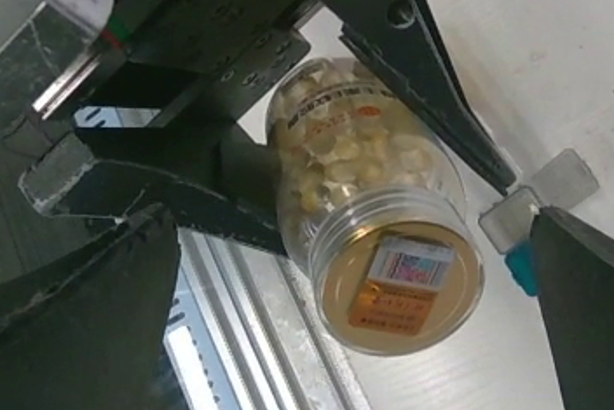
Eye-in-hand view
What would you say the width of the bottle is? Reply in plain English.
Answer:
I'd say 49 millimeters.
Tell me how far into the scene the bottle sits, measured from the camera. Reply in plain English.
Answer:
It's roughly 158 millimeters from the lens.
